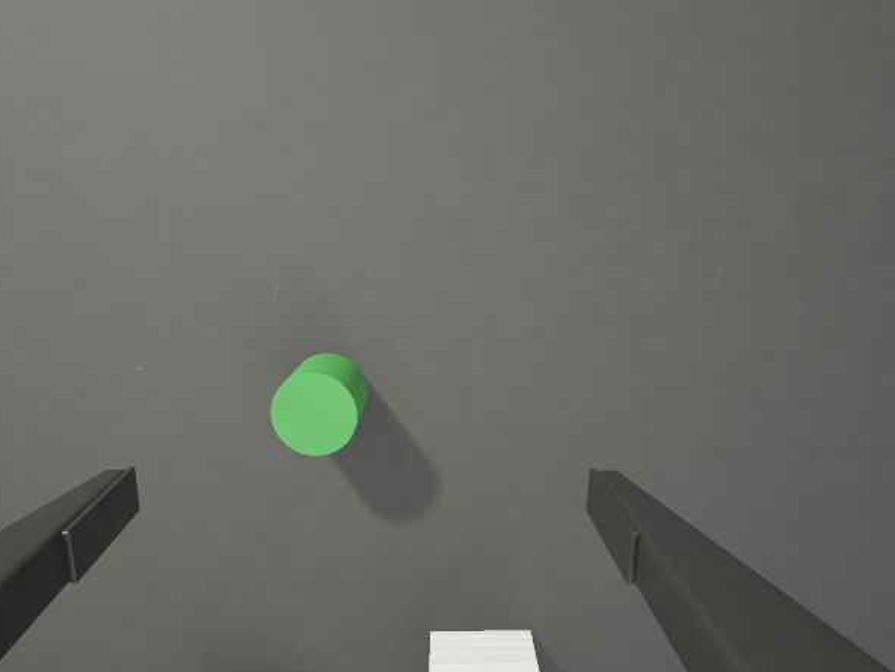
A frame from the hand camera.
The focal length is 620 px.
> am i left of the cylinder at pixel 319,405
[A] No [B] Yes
A
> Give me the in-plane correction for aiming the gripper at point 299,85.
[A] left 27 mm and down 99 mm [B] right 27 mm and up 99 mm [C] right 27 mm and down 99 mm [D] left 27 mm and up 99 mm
D
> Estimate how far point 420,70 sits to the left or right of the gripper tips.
Right 14 mm.
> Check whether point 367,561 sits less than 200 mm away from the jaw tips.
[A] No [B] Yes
B
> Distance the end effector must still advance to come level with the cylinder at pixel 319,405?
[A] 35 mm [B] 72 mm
B
